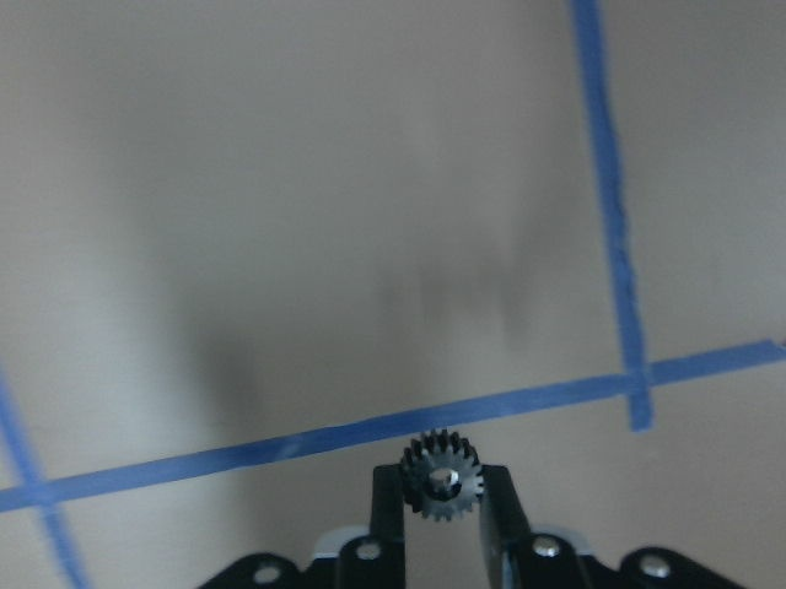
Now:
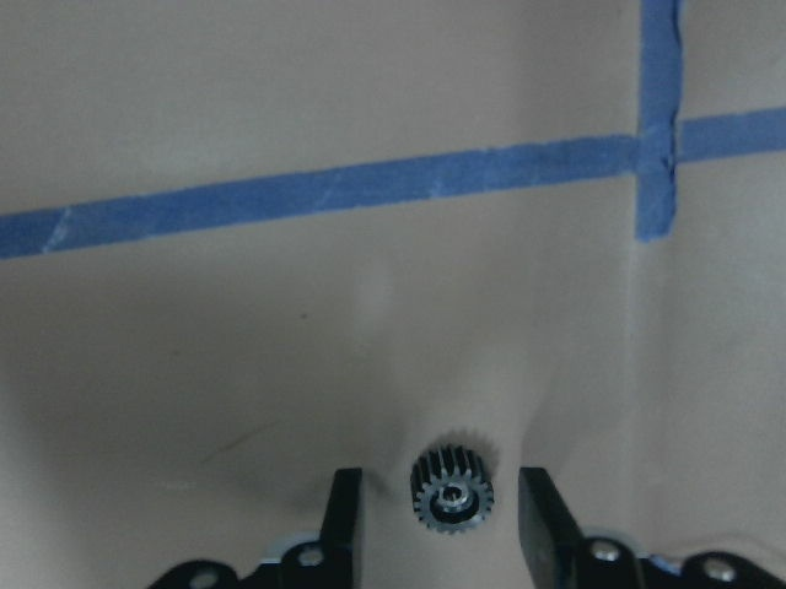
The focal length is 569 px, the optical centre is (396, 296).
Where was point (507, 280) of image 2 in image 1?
[553, 461]
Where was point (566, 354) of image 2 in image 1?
[595, 504]
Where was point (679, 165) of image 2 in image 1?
[652, 387]
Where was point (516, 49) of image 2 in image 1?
[546, 334]
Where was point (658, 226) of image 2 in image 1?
[644, 423]
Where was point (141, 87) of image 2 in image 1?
[337, 370]
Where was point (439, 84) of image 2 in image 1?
[503, 356]
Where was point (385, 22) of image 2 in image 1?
[471, 327]
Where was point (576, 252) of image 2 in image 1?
[594, 442]
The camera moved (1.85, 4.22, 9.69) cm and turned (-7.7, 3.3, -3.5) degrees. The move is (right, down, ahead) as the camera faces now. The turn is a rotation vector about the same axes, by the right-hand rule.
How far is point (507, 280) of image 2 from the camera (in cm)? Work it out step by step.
Match in image 1: (553, 461)
Lens distortion: small
Corrected for the turn = (553, 461) rotated by (7.7, -3.3, 3.5) degrees = (507, 387)
Parallax in y = 387 - 280 = 107 px
Pixels from centre = 387 - 296 = 91 px
Depth = (focal length * move down - pixels from centre * move ahead) / parallax = (569 * 4.22 - 91 * 9.69) / 107 = (2401.18 - 881.79) / 107 = 1519.39 / 107 = 14.2 cm
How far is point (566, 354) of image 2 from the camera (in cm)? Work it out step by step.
Match in image 1: (595, 504)
Lens distortion: small
Corrected for the turn = (595, 504) rotated by (7.7, -3.3, 3.5) degrees = (542, 428)
Parallax in y = 428 - 354 = 74 px
Pixels from centre = 428 - 296 = 132 px
Depth = (focal length * move down - pixels from centre * move ahead) / parallax = (569 * 4.22 - 132 * 9.69) / 74 = (2401.18 - 1279.08) / 74 = 1122.1 / 74 = 15.2 cm
